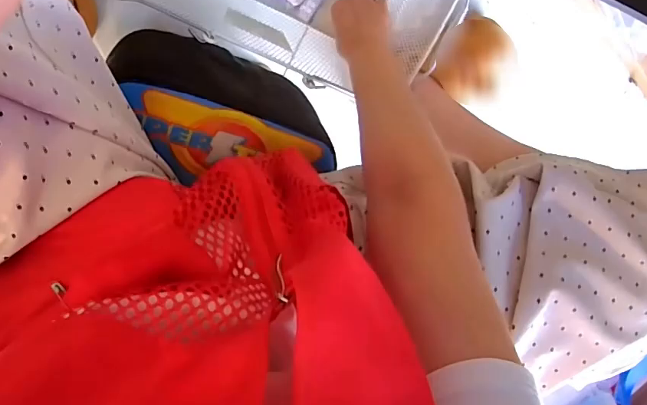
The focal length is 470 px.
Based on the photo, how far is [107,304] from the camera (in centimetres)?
21.8

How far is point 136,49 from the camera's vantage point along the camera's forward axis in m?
0.439

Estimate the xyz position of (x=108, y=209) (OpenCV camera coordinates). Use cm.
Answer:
(-14.2, 0.5, 29.1)

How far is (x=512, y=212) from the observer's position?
14.35 inches

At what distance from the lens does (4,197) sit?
0.793 feet

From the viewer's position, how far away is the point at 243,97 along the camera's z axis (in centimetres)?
43.4

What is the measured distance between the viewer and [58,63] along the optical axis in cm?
28.9

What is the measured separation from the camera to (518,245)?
36.1 centimetres

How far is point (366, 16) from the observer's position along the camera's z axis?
52.7cm

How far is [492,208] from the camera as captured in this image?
1.172 feet

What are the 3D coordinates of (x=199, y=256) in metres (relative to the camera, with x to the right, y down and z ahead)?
(-0.073, 0.032, 0.274)
